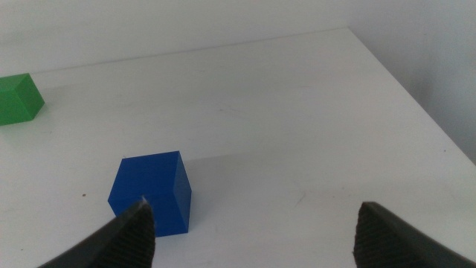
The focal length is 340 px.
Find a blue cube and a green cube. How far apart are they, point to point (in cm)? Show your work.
Blue cube: pixel (152, 193), depth: about 24.8 cm
Green cube: pixel (18, 98), depth: about 46.4 cm
Difference in the image plane: about 25.3 cm
Depth difference = 46.4 - 24.8 = 21.6 cm
Total distance = sqrt(difference in the image plane^2 + depth difference^2) = sqrt(25.3^2 + 21.6^2) = 33.3 cm
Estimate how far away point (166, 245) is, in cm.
27.1
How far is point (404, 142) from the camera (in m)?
0.331
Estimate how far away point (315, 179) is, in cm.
30.6
